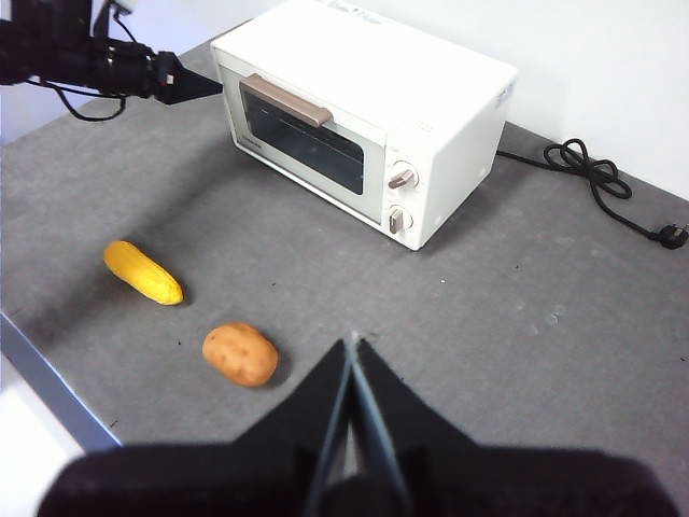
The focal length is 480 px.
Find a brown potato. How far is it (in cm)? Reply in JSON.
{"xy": [235, 347], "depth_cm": 54.7}
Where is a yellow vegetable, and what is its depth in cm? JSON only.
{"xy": [123, 257], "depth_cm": 64.7}
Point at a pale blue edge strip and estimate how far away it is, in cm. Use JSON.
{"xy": [92, 435], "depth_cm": 54.1}
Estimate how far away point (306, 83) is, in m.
0.598
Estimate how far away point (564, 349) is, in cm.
60.8
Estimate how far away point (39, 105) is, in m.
1.443
